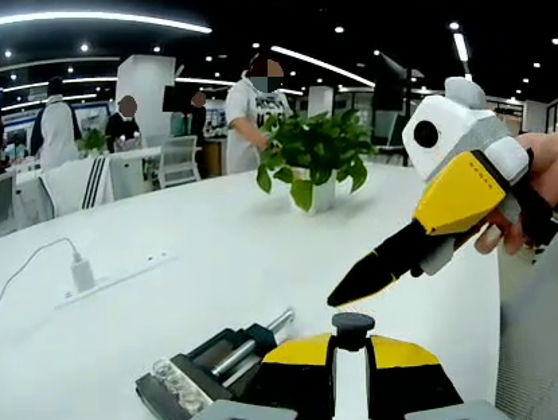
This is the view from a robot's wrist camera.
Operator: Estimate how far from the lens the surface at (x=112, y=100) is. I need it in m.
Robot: 4.659 metres
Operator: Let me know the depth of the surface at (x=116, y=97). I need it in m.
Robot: 4.529 metres
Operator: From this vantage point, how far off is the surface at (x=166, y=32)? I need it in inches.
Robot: 153.0 inches
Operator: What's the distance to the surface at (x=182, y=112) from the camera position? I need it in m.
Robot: 3.640 metres
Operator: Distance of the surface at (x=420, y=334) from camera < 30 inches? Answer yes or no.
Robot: Yes
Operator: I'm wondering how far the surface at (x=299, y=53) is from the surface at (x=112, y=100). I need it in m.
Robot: 3.791 metres
